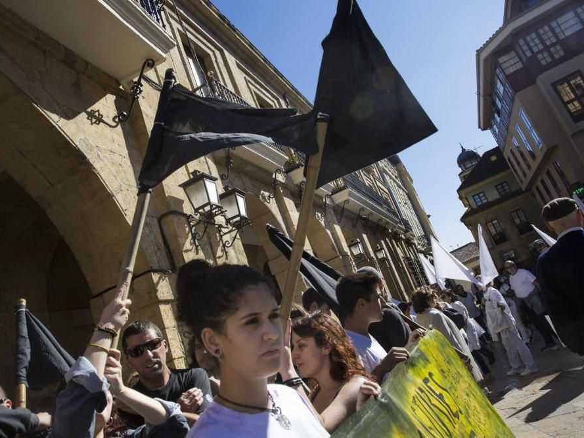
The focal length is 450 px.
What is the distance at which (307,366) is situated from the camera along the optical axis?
2.28 meters

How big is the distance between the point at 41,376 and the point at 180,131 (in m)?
1.61

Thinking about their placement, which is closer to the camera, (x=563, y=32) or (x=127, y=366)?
(x=127, y=366)

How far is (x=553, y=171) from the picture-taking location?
29783 mm

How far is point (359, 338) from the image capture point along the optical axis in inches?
118

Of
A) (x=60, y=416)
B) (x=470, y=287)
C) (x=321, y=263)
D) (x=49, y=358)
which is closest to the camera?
(x=60, y=416)

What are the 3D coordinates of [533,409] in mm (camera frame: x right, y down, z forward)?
(2477, 1954, 4675)

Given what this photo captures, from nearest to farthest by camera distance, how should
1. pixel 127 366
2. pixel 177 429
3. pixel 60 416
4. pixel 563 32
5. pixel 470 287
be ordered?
1. pixel 60 416
2. pixel 177 429
3. pixel 127 366
4. pixel 470 287
5. pixel 563 32

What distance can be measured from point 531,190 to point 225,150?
37651mm

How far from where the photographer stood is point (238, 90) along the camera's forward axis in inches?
433

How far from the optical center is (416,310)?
5707 millimetres

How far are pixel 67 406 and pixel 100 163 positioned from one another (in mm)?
3853

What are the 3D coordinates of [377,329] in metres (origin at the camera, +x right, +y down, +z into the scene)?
(0.72, 0.93, 3.82)

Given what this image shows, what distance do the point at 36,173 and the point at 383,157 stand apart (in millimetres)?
4076

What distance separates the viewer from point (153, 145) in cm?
244

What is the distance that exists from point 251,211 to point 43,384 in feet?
23.4

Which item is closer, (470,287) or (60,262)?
(60,262)

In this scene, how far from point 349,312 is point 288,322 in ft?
4.26

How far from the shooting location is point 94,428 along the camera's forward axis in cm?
196

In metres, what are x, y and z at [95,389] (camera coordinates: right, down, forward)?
(-0.73, 0.64, 1.66)

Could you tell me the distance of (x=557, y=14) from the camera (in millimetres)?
26437

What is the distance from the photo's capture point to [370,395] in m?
1.81

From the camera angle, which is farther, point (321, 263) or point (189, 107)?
point (321, 263)
